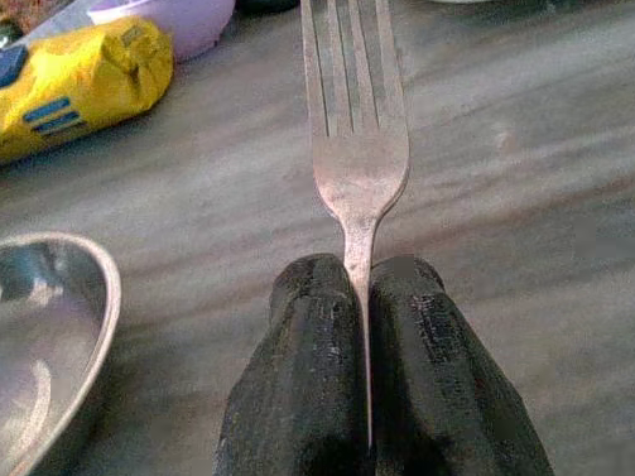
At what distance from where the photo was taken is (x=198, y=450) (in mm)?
145

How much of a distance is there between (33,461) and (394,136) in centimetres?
12.4

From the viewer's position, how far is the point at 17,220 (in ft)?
0.987

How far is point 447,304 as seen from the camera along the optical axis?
0.248ft

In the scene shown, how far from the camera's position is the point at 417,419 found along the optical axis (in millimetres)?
60

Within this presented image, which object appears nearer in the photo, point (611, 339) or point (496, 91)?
point (611, 339)

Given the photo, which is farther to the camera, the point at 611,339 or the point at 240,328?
the point at 240,328

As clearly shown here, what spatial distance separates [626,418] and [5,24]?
59.0 cm

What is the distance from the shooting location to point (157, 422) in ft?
0.514

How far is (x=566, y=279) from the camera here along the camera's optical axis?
152 millimetres

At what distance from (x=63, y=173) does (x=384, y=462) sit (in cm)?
32.8

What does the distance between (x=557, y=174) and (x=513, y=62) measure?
102mm

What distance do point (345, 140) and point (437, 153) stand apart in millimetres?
112

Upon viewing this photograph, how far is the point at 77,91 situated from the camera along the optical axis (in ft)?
1.069

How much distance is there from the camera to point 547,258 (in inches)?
6.32

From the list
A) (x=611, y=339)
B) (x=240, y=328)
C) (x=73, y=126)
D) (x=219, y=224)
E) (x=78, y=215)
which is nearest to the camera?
(x=611, y=339)

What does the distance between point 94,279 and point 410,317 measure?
0.488ft

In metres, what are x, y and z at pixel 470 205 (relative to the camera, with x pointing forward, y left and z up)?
(0.191, -0.057, 0.012)

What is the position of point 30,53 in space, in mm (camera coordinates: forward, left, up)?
(369, 208, 134)

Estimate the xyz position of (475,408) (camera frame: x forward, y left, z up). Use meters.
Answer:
(0.060, -0.019, -0.020)

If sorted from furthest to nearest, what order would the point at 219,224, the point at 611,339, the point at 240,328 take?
the point at 219,224 > the point at 240,328 > the point at 611,339

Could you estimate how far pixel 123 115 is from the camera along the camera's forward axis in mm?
348
